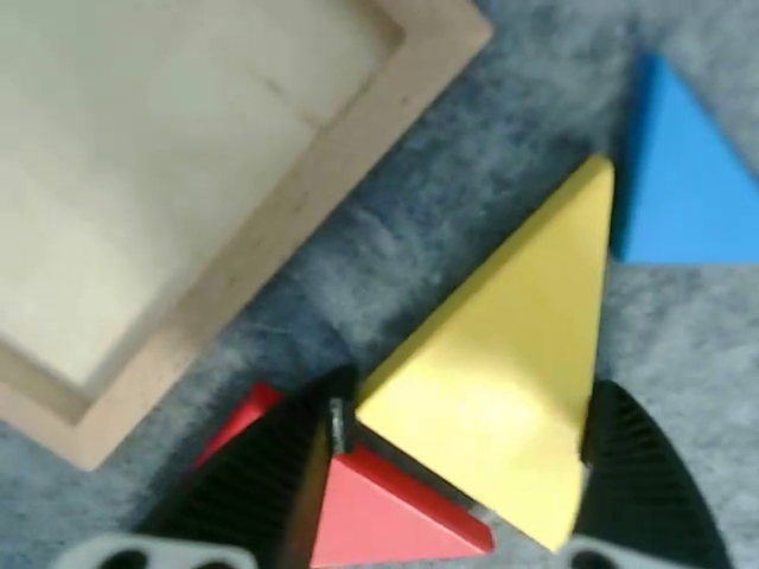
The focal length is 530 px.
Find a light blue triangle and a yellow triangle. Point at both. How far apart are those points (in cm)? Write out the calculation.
Light blue triangle: pixel (682, 178), depth ~ 8.9 cm
Yellow triangle: pixel (511, 357), depth ~ 10.3 cm
Offset in the image plane ~ 4.1 cm
Depth offset = 10.3 - 8.9 = 1.4 cm
Total distance = sqrt(offset in the image plane**2 + depth offset**2) = sqrt(4.1**2 + 1.4**2) = 4.3 cm
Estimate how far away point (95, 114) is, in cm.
9.4
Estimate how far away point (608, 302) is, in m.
0.11
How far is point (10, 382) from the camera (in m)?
0.11
